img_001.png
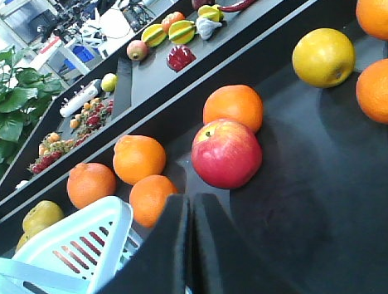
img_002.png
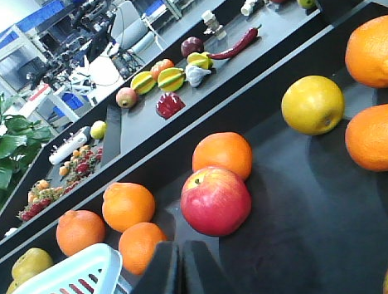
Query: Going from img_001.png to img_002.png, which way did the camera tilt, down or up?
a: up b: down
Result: a: up
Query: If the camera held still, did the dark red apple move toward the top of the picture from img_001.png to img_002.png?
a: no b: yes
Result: a: no
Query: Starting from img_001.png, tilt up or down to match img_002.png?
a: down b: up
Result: b: up
